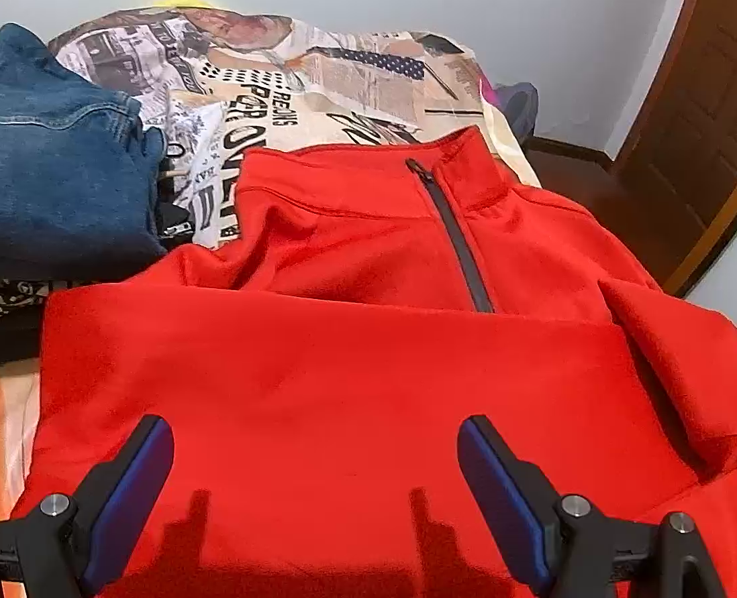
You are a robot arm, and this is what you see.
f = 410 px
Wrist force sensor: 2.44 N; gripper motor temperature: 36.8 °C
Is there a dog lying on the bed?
No, there isn't.

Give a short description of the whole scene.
A red zip-neck top lies partly folded on a bed in front of two gripper fingers. Folded blue denim sits to the left, and a printed cover with newspaper-style lettering is spread behind. A pale wall and a brown wooden door are in the background.

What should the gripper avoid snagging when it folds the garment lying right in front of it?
The zipper at the neck.

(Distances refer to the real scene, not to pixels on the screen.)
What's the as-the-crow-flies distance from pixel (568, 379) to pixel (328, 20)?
139.3 cm

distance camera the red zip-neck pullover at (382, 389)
20.0 cm

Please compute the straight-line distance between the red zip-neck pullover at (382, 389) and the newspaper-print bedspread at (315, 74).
49.3 cm

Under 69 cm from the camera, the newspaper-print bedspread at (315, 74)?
yes

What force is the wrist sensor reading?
The wrist force sensor reads 2.44 N.

